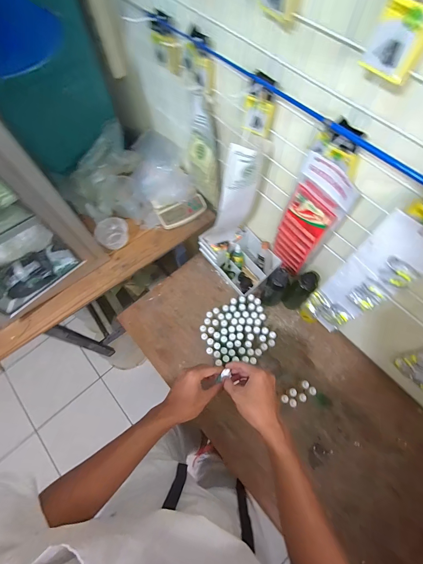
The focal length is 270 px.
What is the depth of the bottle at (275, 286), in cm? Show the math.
Opposite edges: (284, 268), (266, 306)
Actual span ≈ 12.5 cm
Span in the image = √((284 - 266)² + (306 - 268)²) = 42 px
Distance from the camera = focal length × actual span / span in the image = 270 × 12.5 / 42 = 80.4 cm
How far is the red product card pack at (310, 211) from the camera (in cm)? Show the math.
Opposite edges: (338, 165), (283, 265)
Actual span ≈ 26.4 cm
Span in the image = √((338 - 283)² + (265 - 165)²) = 114 px
Distance from the camera = focal length × actual span / span in the image = 270 × 26.4 / 114 = 62.5 cm
